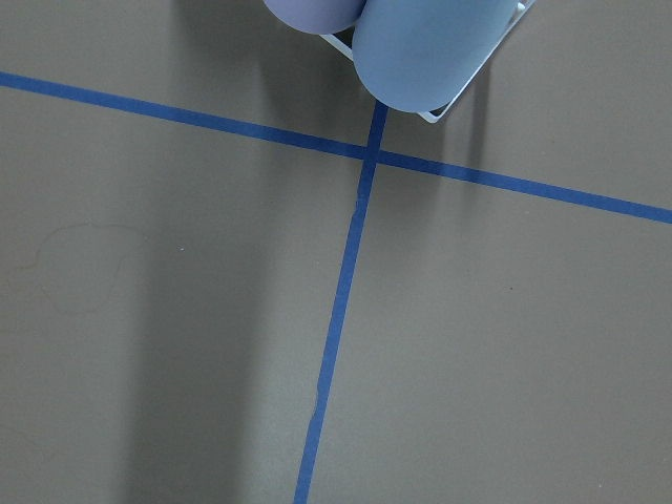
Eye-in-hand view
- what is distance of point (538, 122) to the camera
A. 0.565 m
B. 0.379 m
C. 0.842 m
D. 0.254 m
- B. 0.379 m
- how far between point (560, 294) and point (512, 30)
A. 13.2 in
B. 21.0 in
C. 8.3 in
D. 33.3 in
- C. 8.3 in
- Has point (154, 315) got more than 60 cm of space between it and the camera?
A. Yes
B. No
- B. No
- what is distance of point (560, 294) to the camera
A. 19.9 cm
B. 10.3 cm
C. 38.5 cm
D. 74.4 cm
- C. 38.5 cm
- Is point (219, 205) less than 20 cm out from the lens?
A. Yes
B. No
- B. No
